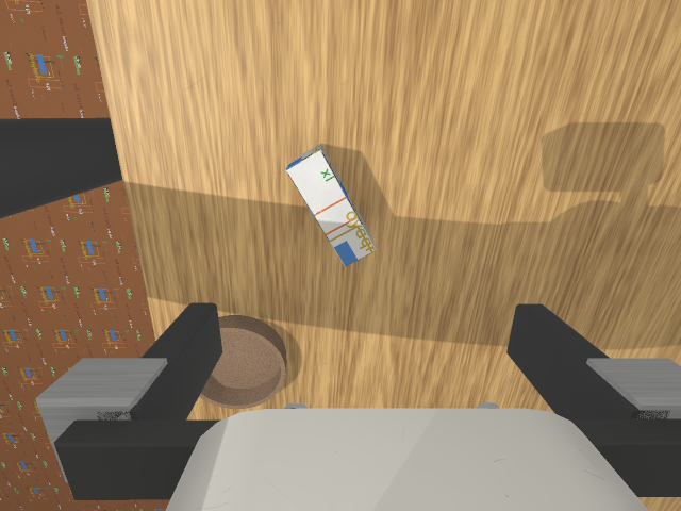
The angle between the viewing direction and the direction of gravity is 23 deg.
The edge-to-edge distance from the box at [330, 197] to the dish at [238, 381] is 104 millimetres.
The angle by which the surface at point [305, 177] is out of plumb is 90 deg.
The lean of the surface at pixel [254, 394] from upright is 4 deg.
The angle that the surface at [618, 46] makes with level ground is 0 deg.
